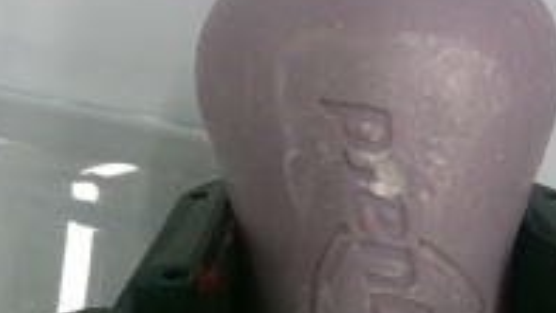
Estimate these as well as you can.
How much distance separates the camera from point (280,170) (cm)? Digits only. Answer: 7
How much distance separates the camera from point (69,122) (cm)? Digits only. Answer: 16
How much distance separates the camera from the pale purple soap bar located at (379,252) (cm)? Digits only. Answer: 7
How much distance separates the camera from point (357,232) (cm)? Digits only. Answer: 7
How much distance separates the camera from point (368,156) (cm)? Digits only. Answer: 7
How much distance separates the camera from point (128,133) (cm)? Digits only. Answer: 15
